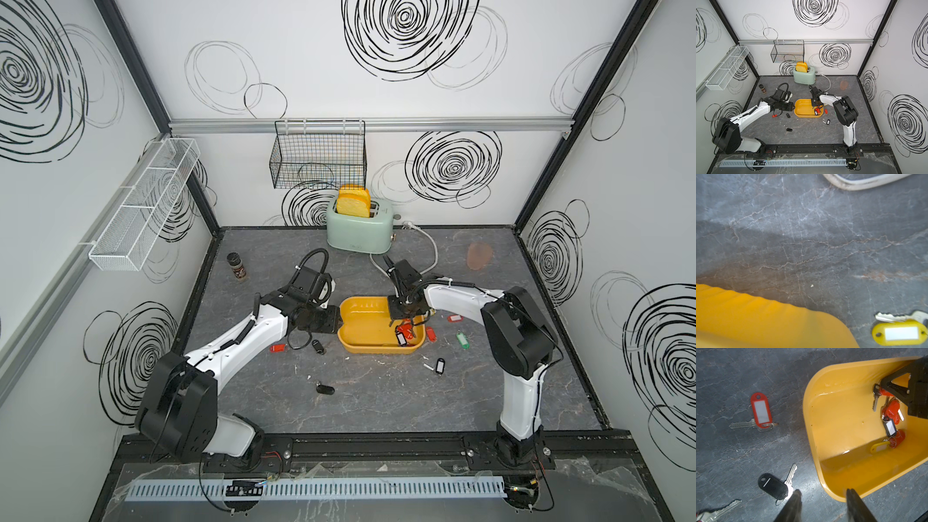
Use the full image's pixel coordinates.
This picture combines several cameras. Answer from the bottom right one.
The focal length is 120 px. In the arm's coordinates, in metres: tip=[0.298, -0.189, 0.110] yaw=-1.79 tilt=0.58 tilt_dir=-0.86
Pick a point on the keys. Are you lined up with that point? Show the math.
Keys: at (891, 412)
Where the gripper would land: (801, 460)
Gap right in the picture ≈ 0.181 m
Gap up in the picture ≈ 0.079 m
Picture right, in the arm's axes = (cos(yaw), sin(yaw)) = (cos(-1.79), sin(-1.79)) = (-0.217, -0.976)
Picture up, in the arm's axes = (-sin(yaw), cos(yaw)) = (0.976, -0.217)
Move = gap right · picture right + gap up · picture up = 0.181 · (-0.217, -0.976) + 0.079 · (0.976, -0.217) = (0.038, -0.194) m
Target = tip + move = (0.298, -0.189) + (0.038, -0.194) = (0.336, -0.383) m
Length of the move = √(0.038² + (-0.194)²) = 0.198 m
Lined up (within 0.02 m)? 0.198 ≥ 0.02, so no
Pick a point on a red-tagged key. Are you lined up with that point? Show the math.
Red-tagged key: at (876, 395)
Where the gripper would land: (801, 460)
Gap right in the picture ≈ 0.152 m
Gap up in the picture ≈ 0.111 m
Picture right, in the arm's axes = (cos(yaw), sin(yaw)) = (cos(-1.79), sin(-1.79)) = (-0.217, -0.976)
Picture up, in the arm's axes = (-sin(yaw), cos(yaw)) = (0.976, -0.217)
Move = gap right · picture right + gap up · picture up = 0.152 · (-0.217, -0.976) + 0.111 · (0.976, -0.217) = (0.075, -0.172) m
Target = tip + move = (0.298, -0.189) + (0.075, -0.172) = (0.373, -0.361) m
Length of the move = √(0.075² + (-0.172)²) = 0.188 m
Lined up (within 0.02 m)? 0.188 ≥ 0.02, so no
